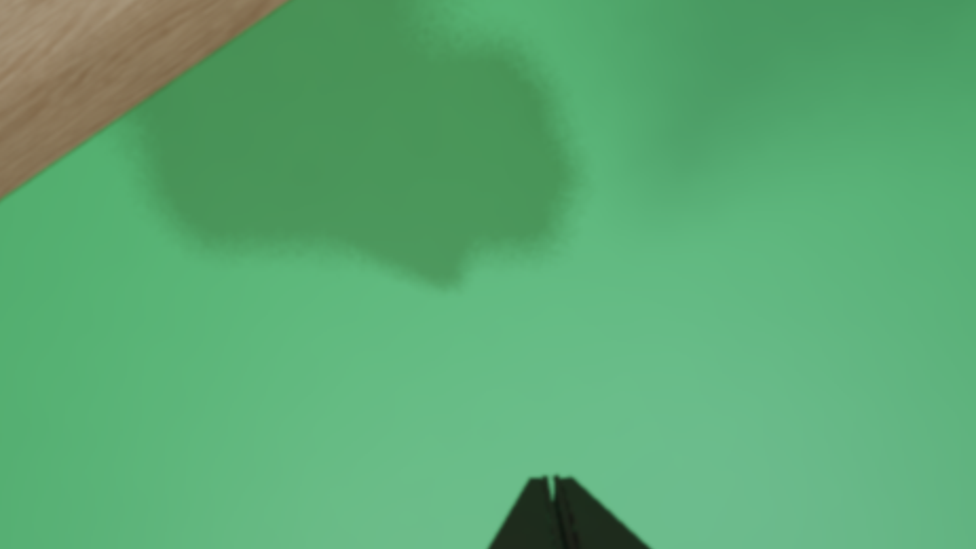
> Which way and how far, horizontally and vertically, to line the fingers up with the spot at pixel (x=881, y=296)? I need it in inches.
3.7 in to the right, 0.7 in up
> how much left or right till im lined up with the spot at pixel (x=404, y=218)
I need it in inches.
1.3 in to the left
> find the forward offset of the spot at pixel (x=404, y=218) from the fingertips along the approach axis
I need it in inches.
3.5 in
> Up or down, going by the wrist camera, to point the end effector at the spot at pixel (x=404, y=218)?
Up
